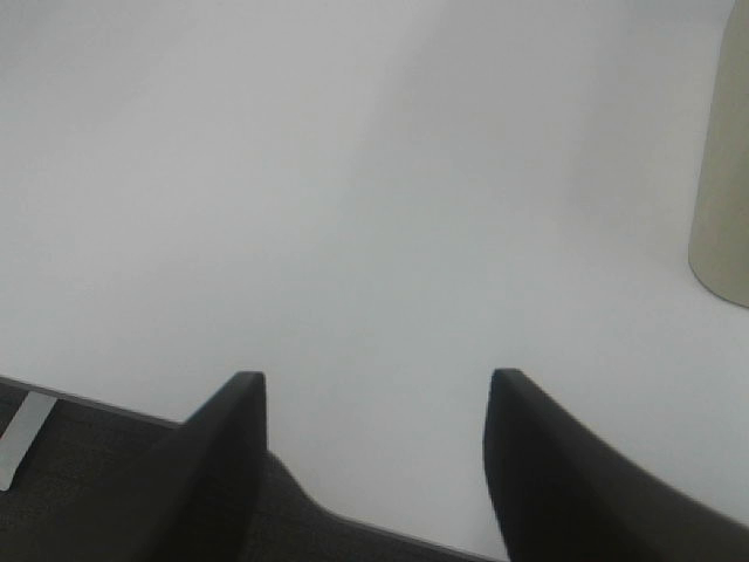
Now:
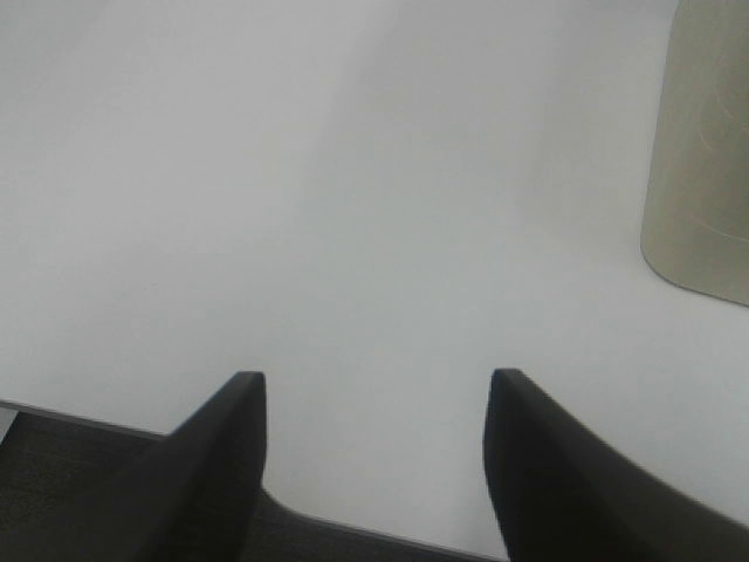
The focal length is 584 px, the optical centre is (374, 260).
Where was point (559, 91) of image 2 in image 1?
[604, 97]
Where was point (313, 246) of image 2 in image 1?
[348, 247]
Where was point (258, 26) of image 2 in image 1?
[301, 28]
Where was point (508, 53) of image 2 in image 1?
[552, 57]
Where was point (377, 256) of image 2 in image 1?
[412, 259]
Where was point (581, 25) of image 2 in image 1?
[628, 30]
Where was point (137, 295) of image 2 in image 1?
[175, 290]
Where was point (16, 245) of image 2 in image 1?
[62, 237]
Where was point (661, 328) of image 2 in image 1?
[706, 343]
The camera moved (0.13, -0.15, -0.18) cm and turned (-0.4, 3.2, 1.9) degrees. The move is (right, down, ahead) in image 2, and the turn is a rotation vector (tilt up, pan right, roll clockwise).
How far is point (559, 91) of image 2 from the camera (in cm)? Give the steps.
In image 1: (604, 97)
Lens distortion: small
With the camera's turn undone = (604, 97) rotated by (0.4, -3.2, -1.9) degrees = (562, 89)
Parallax in x = 562 − 559 = 3 px, too small to triangulate
Estimated depth ≈ 48.3 cm
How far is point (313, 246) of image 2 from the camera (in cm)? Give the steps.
In image 1: (348, 247)
Lens distortion: small
With the camera's turn undone = (348, 247) rotated by (0.4, -3.2, -1.9) degrees = (315, 244)
Parallax in x = 315 − 313 = 2 px, too small to triangulate
Estimated depth ≈ 40.0 cm
